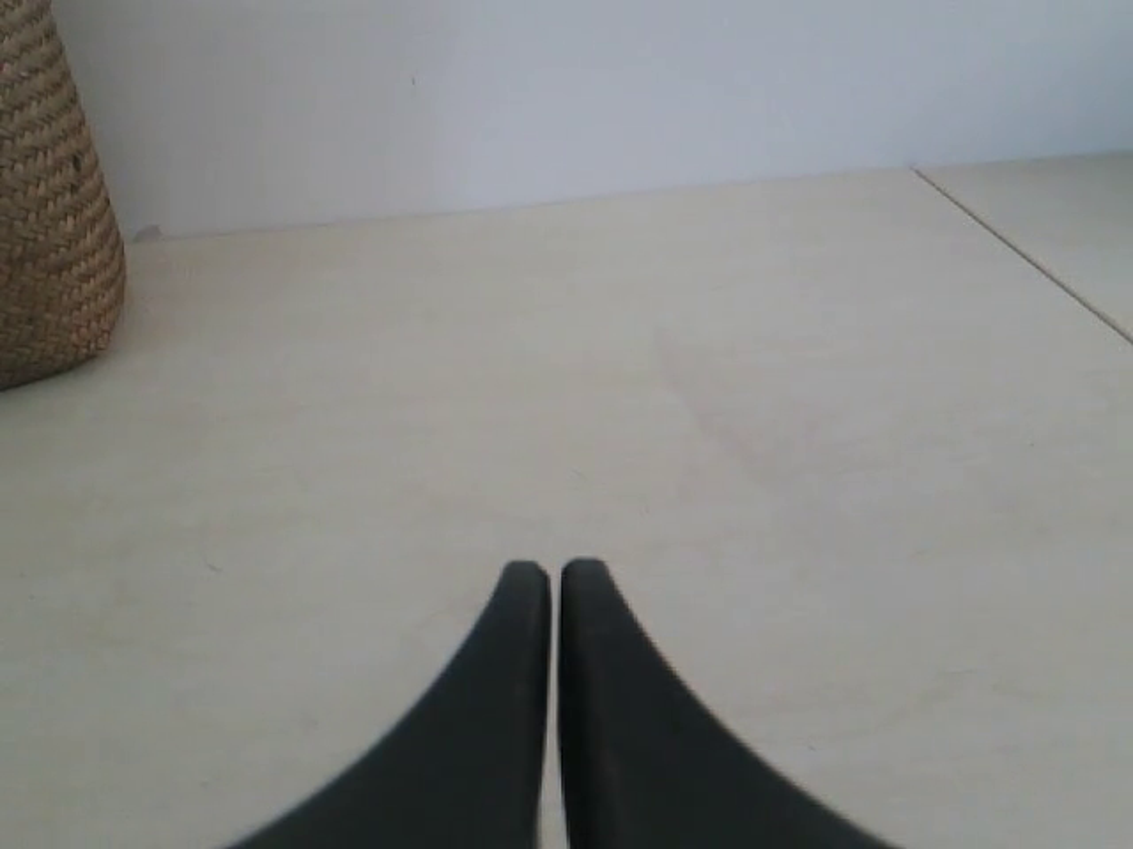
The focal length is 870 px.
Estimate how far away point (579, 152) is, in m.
0.646
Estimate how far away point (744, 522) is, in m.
0.378
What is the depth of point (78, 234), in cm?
48.7
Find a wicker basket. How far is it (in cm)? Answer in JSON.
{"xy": [61, 239], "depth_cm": 47.5}
